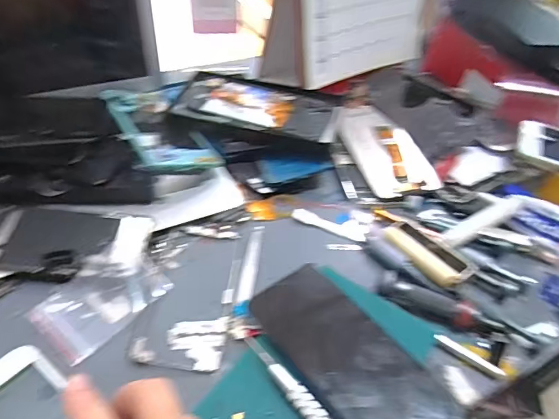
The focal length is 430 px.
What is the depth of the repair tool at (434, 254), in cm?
37.9
